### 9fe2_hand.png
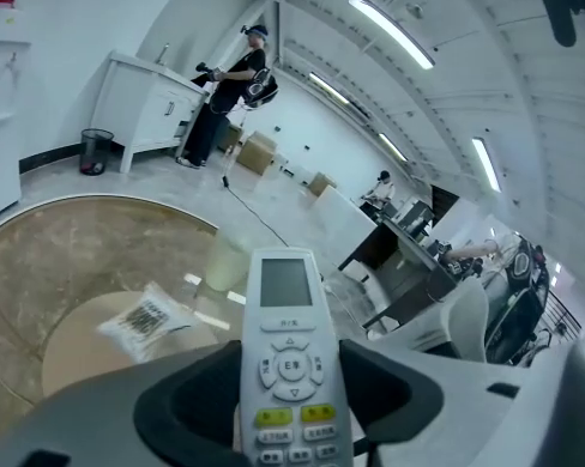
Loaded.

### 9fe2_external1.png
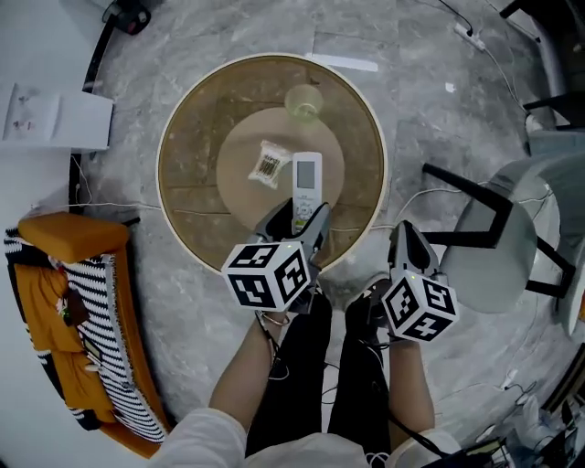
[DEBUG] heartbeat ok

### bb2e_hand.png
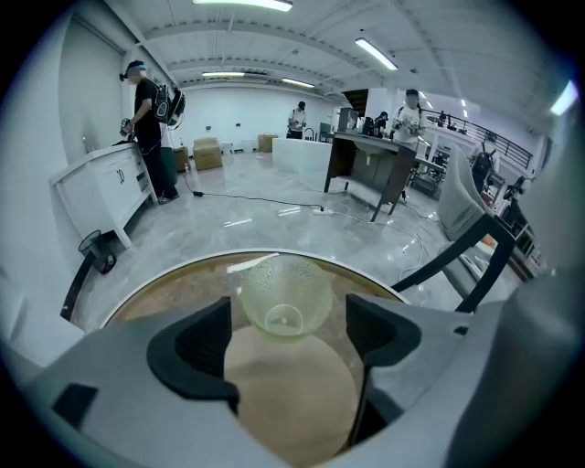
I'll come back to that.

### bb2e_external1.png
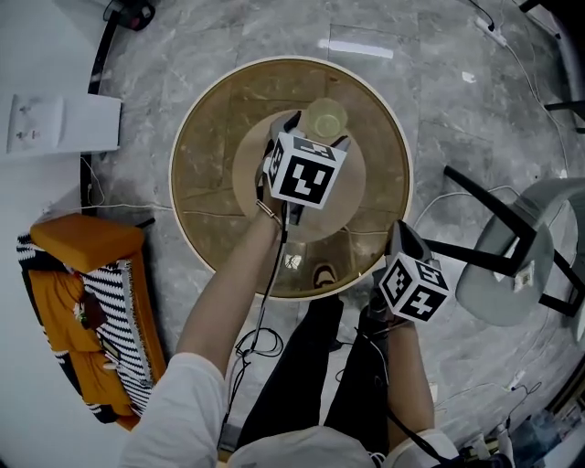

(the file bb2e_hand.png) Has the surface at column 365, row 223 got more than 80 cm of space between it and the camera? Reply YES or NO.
YES
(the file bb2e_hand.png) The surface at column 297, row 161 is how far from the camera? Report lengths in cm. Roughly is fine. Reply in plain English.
The distance from the camera to the surface at column 297, row 161 is 246 cm.
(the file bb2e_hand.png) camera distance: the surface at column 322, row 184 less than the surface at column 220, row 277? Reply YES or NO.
NO
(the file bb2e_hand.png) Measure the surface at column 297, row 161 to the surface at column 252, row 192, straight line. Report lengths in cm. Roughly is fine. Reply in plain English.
Measured point to point, the surface at column 297, row 161 and the surface at column 252, row 192 are 133 cm apart.
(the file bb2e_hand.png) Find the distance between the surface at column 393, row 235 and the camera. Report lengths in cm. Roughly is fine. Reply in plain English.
The surface at column 393, row 235 lies at roughly 113 cm from the camera.
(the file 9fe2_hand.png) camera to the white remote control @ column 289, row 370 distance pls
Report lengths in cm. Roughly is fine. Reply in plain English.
The depth of the white remote control @ column 289, row 370 is 7 cm.
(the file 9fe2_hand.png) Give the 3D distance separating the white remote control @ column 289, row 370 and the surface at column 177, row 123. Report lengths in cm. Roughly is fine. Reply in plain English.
The 3D distance between the white remote control @ column 289, row 370 and the surface at column 177, row 123 comes to 206 cm.
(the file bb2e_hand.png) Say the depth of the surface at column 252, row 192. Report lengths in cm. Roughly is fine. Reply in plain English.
The surface at column 252, row 192 lies at roughly 162 cm from the camera.
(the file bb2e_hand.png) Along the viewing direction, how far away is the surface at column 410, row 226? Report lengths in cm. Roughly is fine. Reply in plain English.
Seen from the camera, the surface at column 410, row 226 lies at a depth of 127 cm.
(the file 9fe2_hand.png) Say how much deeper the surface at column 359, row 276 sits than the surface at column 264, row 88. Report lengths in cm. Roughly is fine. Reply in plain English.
The extra depth of the surface at column 359, row 276 over the surface at column 264, row 88 is 50 cm.
